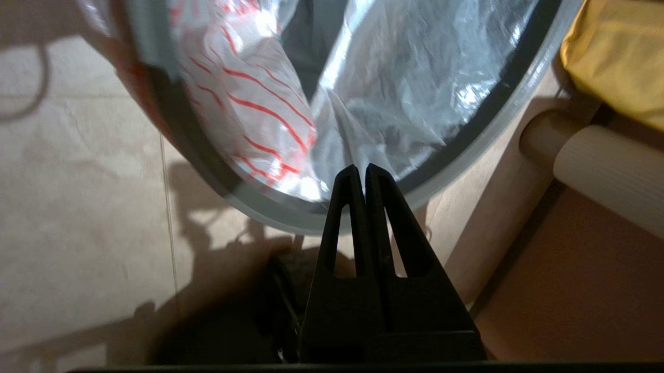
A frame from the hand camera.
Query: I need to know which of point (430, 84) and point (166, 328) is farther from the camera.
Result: point (166, 328)
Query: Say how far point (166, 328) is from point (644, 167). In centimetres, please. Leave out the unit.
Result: 98.6
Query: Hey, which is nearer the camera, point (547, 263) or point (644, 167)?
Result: point (644, 167)
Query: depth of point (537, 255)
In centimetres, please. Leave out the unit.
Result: 114.8
